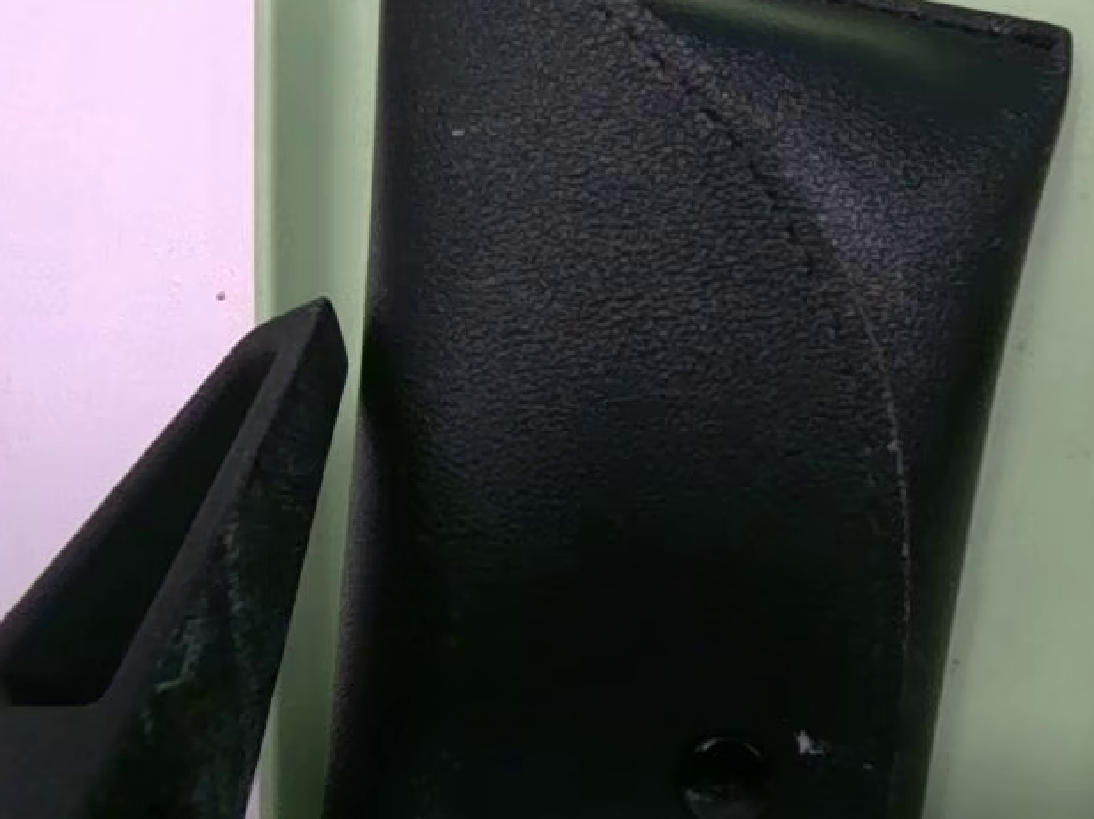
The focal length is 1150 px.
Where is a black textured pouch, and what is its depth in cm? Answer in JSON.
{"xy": [713, 155], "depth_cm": 10.8}
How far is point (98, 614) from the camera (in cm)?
8.2
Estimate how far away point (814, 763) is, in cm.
11.4
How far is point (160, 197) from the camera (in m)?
0.18
